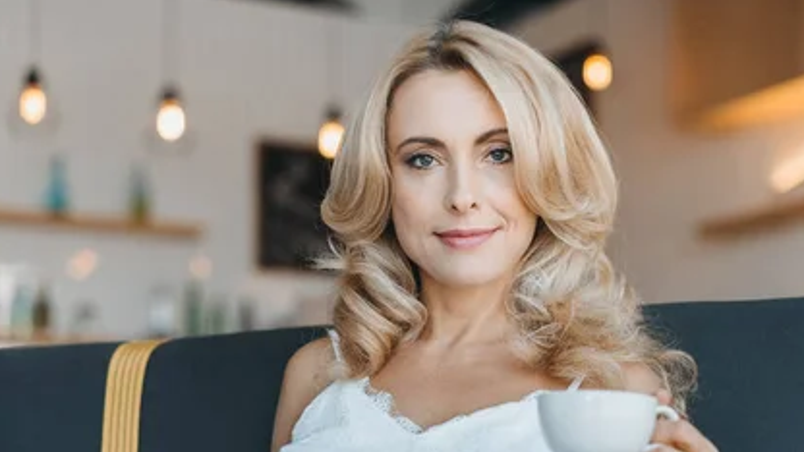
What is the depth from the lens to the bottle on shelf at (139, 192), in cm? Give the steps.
Edges: (140, 168), (139, 224)
Actual span across the line of sight ≈ 24.6 cm
Apparent span = sqrt((140 - 139)^2 + (224 - 168)^2) = 56 px
Focal length ≈ 1420 px
Distance = focal length * actual span / apparent span = 1420 * 24.6 / 56 = 623.8 cm
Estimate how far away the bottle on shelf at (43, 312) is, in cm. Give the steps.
Edges: (42, 282), (42, 336)
Actual span across the line of sight ≈ 23.1 cm
Apparent span = 336 - 282 = 54 px
Distance = focal length * actual span / apparent span = 1420 * 23.1 / 54 = 607.4 cm
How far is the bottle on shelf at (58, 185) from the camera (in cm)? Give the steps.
Edges: (57, 156), (57, 216)
Actual span across the line of sight ≈ 25.7 cm
Apparent span = 216 - 156 = 60 px
Distance = focal length * actual span / apparent span = 1420 * 25.7 / 60 = 608.2 cm
